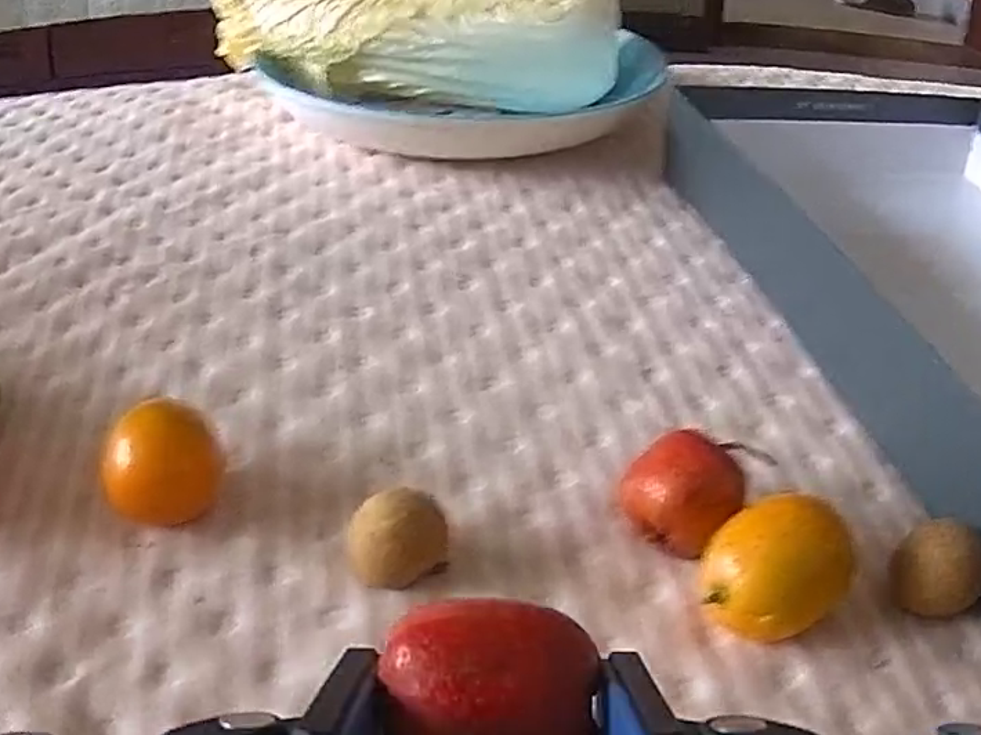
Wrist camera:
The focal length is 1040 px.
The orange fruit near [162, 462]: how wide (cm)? I'd put it at 3.2 cm.
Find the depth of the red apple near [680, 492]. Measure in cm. 24.4 cm.
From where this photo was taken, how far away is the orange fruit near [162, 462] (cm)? I'd estimate 24.7 cm.
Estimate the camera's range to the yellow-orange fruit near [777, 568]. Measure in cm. Looks like 22.3 cm.
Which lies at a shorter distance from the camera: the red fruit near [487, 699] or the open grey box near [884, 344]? The red fruit.
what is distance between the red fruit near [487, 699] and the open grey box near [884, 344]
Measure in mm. Roughly 205 mm.
